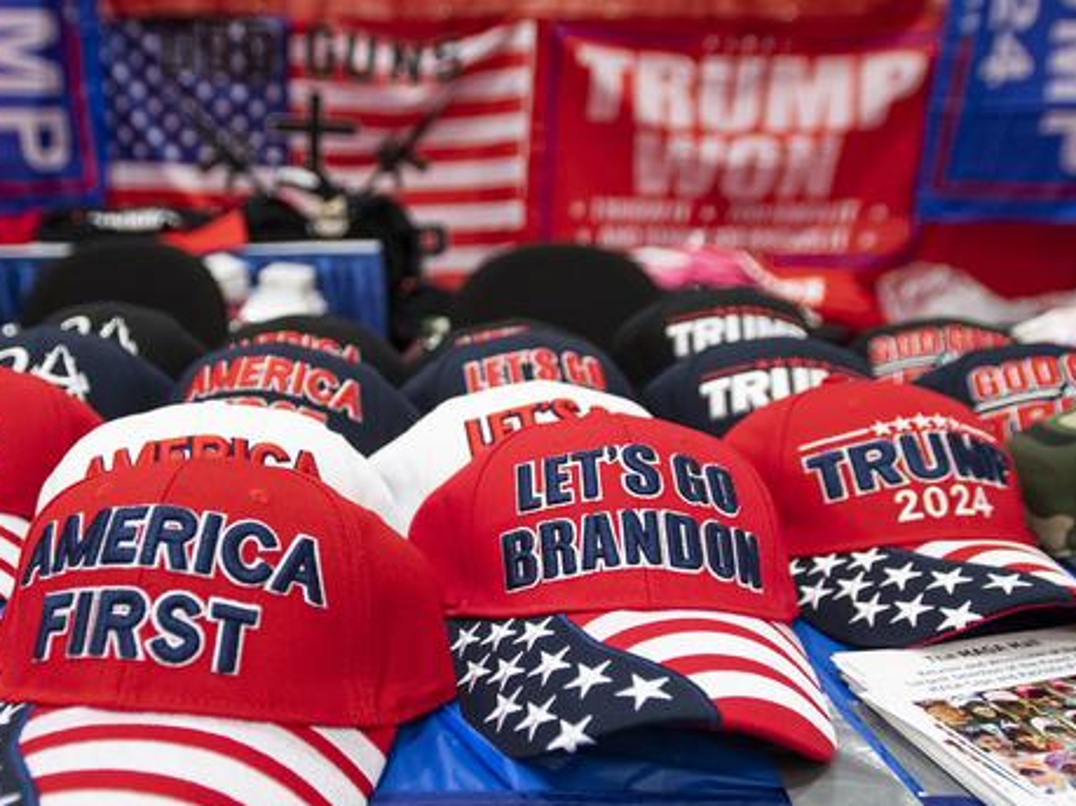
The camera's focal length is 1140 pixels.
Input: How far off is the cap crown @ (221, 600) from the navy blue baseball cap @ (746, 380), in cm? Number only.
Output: 45.9
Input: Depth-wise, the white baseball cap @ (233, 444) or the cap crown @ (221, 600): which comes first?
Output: cap crown
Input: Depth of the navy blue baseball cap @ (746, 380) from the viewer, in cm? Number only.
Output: 77.9
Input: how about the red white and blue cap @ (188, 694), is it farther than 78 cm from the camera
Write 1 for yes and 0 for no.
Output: 0
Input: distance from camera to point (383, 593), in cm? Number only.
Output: 48.8
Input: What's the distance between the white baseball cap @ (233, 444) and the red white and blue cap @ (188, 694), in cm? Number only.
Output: 17.7
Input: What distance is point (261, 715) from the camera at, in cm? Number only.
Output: 44.5
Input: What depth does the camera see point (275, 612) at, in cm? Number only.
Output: 46.1
